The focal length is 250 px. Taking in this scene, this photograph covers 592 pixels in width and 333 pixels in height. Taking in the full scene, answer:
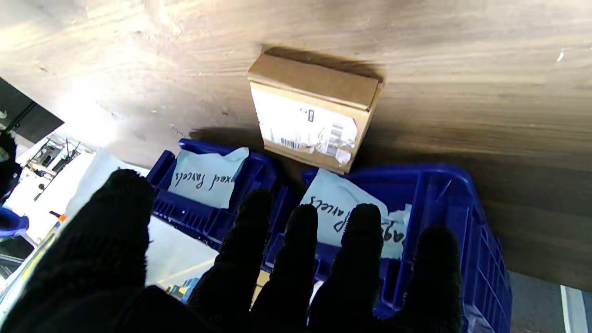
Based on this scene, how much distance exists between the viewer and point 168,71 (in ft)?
1.010

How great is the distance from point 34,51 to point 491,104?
640 millimetres

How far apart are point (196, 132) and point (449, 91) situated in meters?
0.361

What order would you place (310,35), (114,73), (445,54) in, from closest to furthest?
(445,54), (310,35), (114,73)

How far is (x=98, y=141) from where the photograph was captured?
2.631 ft

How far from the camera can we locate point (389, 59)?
0.183 m

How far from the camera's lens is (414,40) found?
165 mm

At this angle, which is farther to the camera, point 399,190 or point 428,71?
point 399,190

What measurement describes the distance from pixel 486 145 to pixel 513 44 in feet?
0.311

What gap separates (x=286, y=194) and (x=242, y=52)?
0.192 m

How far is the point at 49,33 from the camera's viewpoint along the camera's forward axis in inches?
13.69

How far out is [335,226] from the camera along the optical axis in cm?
28.2

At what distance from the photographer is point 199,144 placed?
1.377 ft

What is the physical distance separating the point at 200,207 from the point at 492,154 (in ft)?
1.105

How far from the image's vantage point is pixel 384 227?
0.808 ft

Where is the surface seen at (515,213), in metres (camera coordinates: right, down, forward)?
(0.254, 0.047, 0.273)

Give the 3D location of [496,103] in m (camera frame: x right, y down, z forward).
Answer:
(0.152, -0.048, 0.178)

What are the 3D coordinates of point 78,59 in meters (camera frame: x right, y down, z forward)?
(-0.312, -0.170, 0.380)

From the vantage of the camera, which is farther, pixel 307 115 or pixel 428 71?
pixel 307 115

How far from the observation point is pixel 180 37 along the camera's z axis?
0.251 metres

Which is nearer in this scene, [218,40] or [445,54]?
[445,54]

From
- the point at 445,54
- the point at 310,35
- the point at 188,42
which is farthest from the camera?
the point at 188,42

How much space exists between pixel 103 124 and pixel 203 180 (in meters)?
0.407
